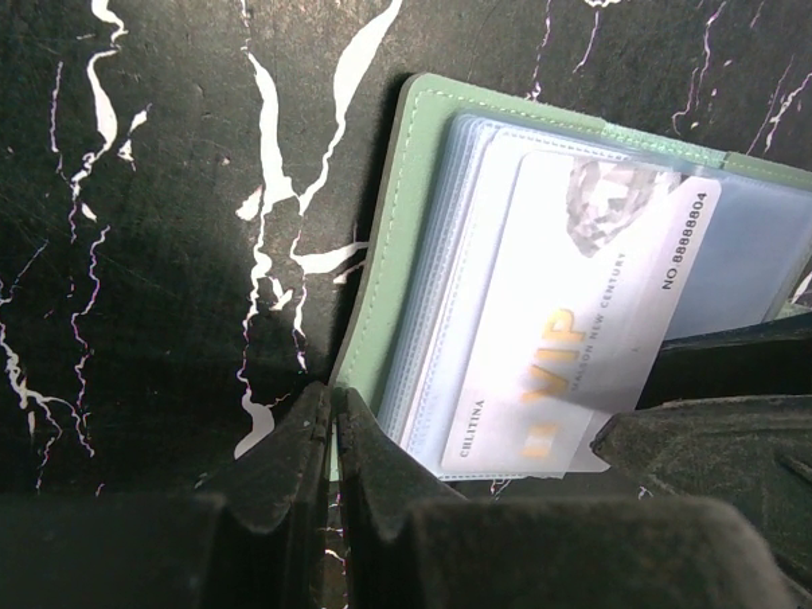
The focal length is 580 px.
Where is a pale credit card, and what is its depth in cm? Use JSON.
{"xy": [605, 221], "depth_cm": 13.9}
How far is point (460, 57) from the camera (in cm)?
12.6
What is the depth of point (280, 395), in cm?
14.6
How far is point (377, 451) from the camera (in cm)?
9.8
